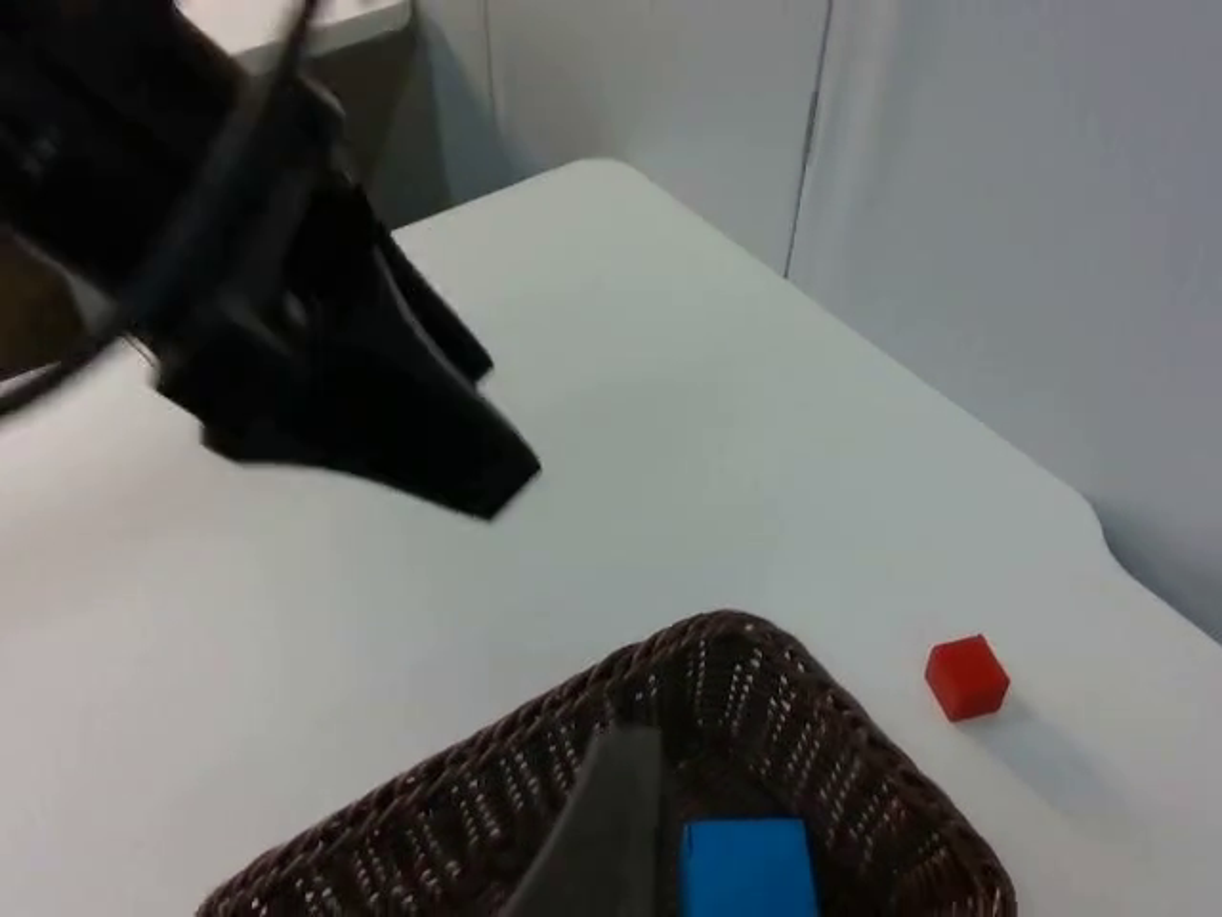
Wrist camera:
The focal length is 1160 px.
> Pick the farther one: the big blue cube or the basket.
the basket
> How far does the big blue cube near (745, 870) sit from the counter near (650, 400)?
35.1cm
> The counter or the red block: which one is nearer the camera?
the red block
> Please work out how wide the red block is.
3.9cm
